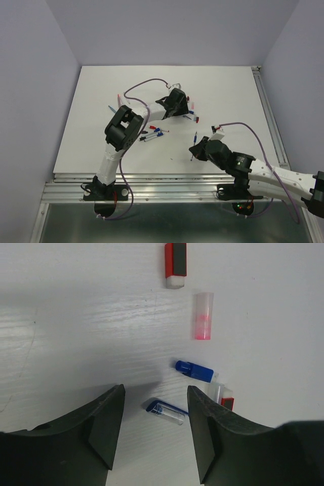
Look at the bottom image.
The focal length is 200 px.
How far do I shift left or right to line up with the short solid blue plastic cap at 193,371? right 3.1 cm
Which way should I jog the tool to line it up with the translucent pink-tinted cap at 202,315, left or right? right
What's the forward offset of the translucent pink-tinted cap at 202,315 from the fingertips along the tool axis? approximately 5.6 cm
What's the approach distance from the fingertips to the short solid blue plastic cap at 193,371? approximately 1.9 cm
